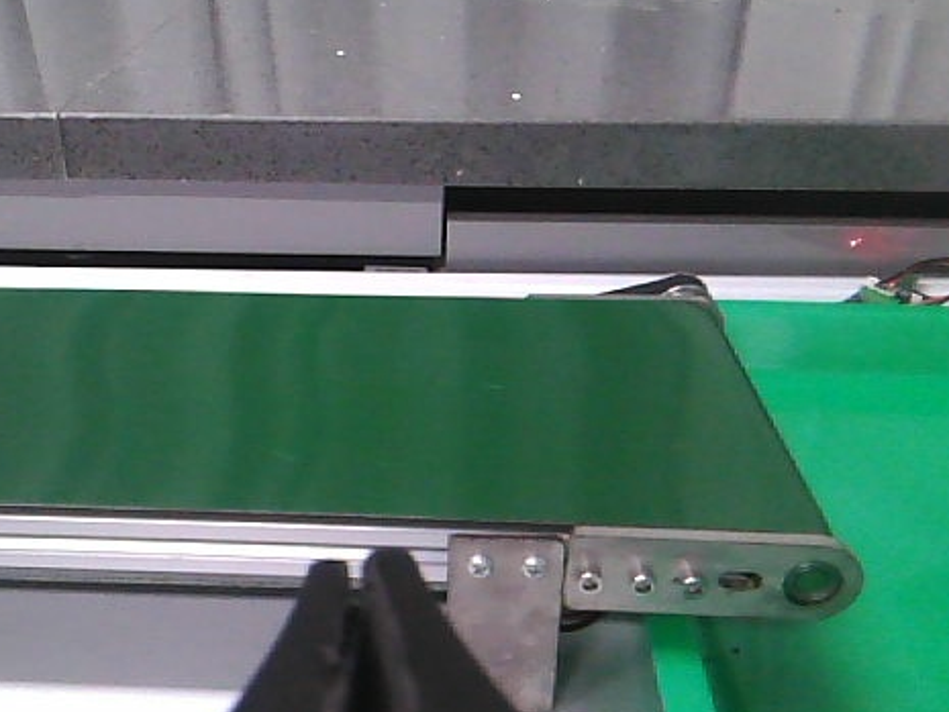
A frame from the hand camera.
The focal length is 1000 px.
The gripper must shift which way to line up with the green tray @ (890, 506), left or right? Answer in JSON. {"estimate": "right"}
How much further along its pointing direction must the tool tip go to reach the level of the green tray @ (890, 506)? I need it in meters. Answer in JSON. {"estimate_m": 0.265}
